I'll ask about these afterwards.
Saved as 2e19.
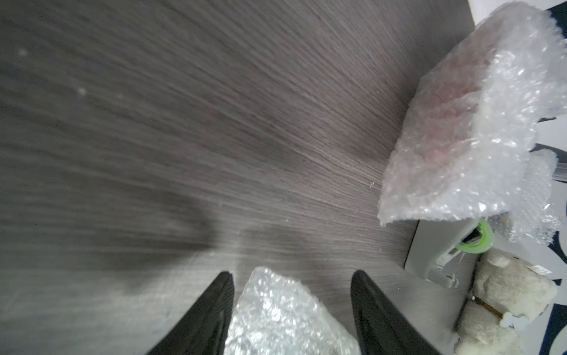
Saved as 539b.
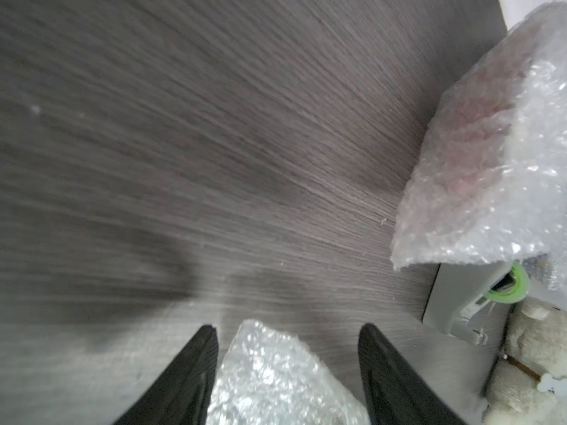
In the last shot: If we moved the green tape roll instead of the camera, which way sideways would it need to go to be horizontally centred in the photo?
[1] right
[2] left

2

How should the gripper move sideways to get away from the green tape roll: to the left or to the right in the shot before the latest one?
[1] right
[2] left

2

